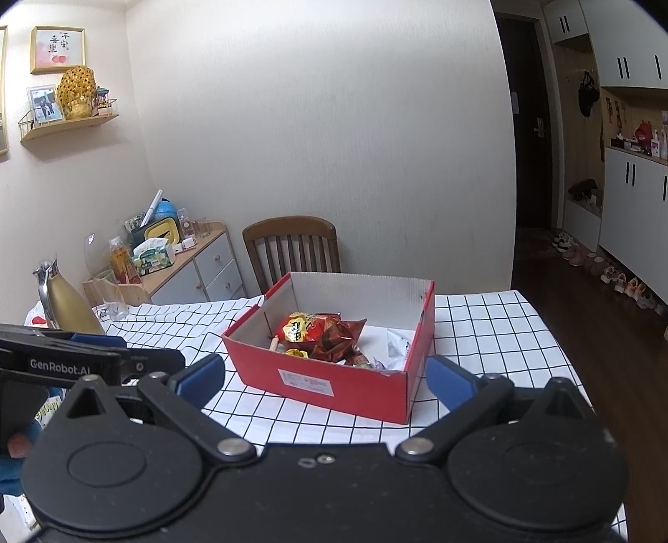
Q: Depth to the spot at pixel <120, 86>, please. Roughly is fine.
A: Approximately 38in.
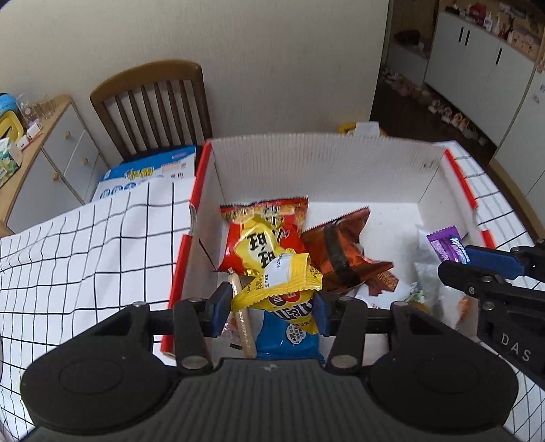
Q: Depth to the spot at pixel <414, 315>, please. Roughly is fine.
A: Approximately 3in.
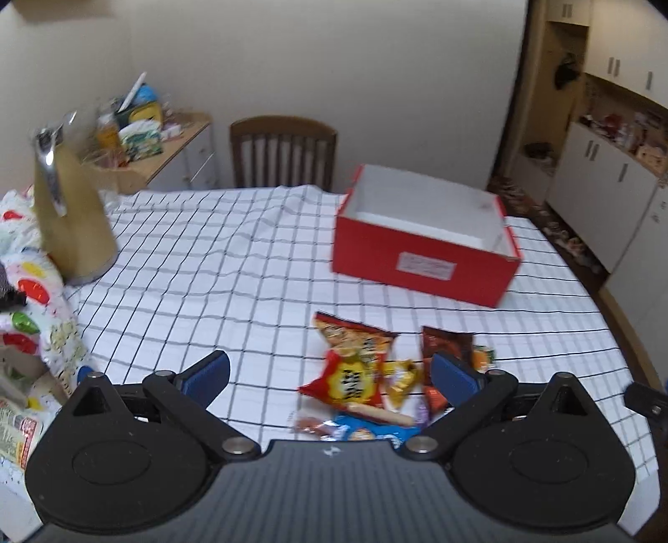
Q: Depth to the spot at pixel <188, 32>, please. Roughly is fine.
A: Approximately 33in.
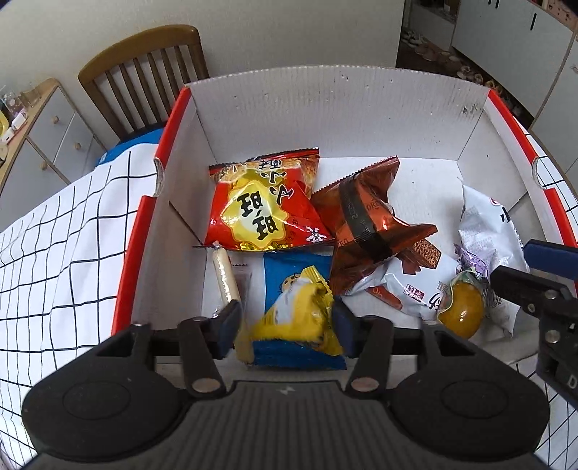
Q: Depth to the spot at pixel <263, 25>, please. Roughly is fine.
A: Approximately 27in.
